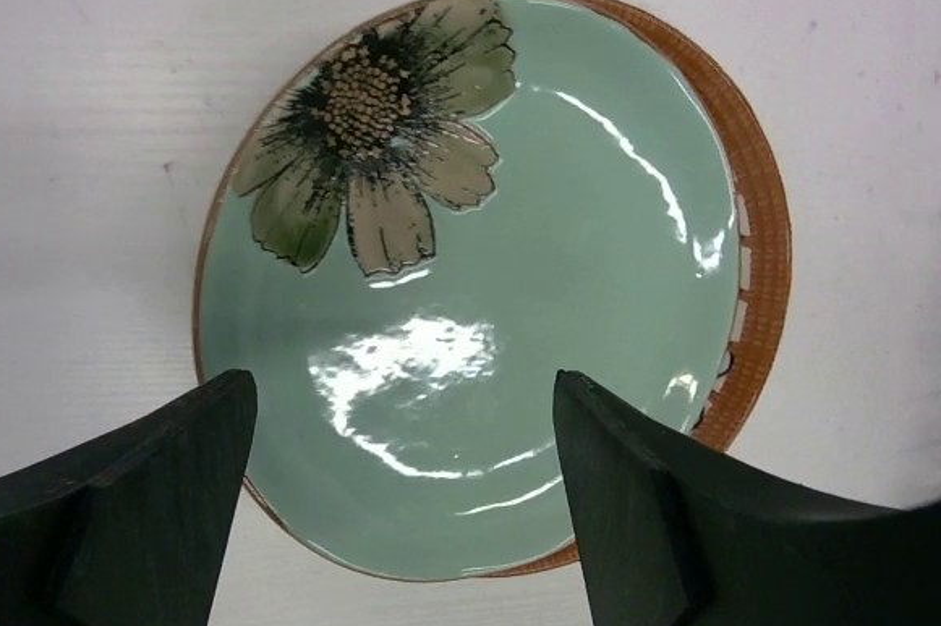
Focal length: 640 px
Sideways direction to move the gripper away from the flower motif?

right

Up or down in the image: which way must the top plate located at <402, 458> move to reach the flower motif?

up

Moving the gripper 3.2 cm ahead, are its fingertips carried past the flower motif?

no

